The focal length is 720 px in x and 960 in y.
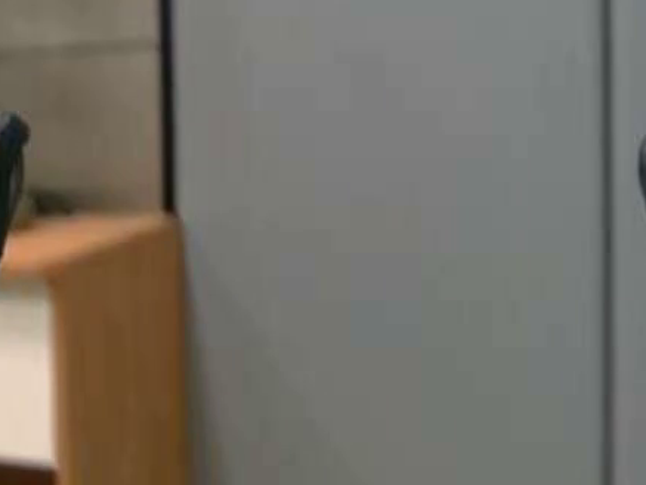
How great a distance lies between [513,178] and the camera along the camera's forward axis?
0.843 m

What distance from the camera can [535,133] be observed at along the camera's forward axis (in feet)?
2.725

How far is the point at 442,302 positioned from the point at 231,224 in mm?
279

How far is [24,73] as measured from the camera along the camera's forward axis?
0.993 m

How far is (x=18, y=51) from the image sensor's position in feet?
3.251

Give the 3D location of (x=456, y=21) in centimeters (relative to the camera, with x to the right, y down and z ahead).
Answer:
(15.3, -19.3, 83.8)

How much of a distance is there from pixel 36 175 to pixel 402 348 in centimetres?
54.1

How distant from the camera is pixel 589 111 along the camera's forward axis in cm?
81.3

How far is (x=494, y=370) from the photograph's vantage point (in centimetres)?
87.5

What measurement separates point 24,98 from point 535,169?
69.1 centimetres

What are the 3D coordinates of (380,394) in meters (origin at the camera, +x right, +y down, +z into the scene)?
(0.070, 0.140, 0.917)

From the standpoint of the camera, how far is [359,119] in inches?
34.74

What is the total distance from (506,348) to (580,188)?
6.41 inches

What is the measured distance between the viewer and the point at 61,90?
98.0 centimetres

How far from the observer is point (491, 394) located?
87.9 cm

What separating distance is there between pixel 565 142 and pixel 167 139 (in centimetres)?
49.7

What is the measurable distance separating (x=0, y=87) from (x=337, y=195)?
0.509m

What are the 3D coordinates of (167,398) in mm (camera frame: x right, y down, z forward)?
(-201, 149, 930)
